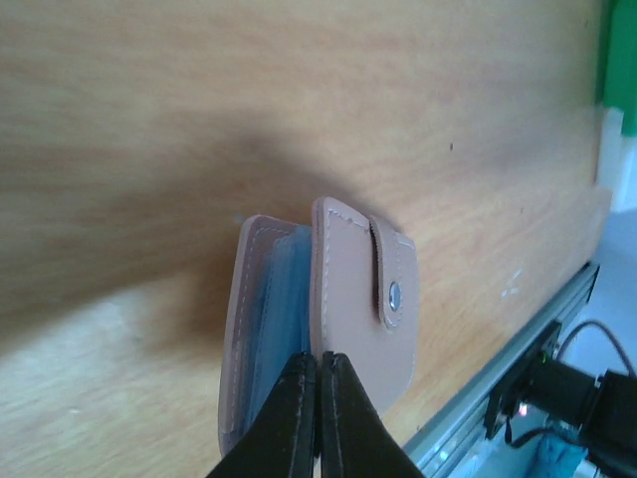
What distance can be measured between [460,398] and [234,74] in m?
0.340

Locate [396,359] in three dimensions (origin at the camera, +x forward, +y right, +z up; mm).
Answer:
(142, 30, -45)

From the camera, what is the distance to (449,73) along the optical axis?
178 millimetres

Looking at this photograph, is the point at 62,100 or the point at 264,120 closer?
the point at 62,100

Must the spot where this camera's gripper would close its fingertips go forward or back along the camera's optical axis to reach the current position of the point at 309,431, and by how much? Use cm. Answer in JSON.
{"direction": "back", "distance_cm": 3.0}

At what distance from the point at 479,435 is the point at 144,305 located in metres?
0.413

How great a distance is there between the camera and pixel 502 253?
30.2 cm

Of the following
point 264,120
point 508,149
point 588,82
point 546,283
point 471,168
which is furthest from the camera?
point 546,283

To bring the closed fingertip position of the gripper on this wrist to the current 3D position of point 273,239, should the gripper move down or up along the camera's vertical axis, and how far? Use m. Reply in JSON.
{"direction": "up", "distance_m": 0.033}

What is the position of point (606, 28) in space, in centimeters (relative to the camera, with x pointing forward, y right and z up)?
(31.6, 23.8, 17.0)

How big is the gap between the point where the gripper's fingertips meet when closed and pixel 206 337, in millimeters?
47

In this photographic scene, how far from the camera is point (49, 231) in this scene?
87mm

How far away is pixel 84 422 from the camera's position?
0.105 metres

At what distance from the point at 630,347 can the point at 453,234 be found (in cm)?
65.2

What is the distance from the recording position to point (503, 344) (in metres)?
0.386

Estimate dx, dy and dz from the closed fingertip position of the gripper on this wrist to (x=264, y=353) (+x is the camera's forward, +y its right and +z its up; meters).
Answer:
(0.005, -0.014, 0.004)

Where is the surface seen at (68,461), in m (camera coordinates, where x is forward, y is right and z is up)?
(0.106, -0.068, -0.062)

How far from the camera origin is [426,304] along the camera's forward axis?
0.765ft

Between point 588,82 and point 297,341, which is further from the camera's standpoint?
point 588,82

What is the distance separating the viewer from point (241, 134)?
4.45 inches

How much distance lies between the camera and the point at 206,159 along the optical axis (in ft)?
0.353

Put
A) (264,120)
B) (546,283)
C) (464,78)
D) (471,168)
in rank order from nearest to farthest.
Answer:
1. (264,120)
2. (464,78)
3. (471,168)
4. (546,283)

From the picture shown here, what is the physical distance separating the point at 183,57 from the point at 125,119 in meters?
0.021

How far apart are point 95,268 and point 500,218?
0.853 feet

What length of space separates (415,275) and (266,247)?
0.094 metres

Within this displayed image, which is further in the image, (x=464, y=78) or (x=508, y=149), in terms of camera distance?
(x=508, y=149)

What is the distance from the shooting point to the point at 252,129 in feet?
0.378
